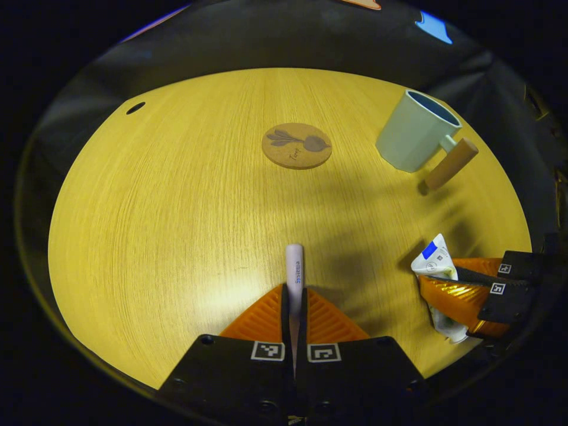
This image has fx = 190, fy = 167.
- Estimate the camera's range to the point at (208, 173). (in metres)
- Looks like 0.194 m.
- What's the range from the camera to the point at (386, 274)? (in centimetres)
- Looks like 15.6 cm.
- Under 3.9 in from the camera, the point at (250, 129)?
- nope
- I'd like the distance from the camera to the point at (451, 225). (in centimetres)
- Maybe 18.2 cm.
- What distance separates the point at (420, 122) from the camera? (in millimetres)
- Its depth is about 137 mm.
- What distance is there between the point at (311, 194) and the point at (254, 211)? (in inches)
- About 2.3 in apart.
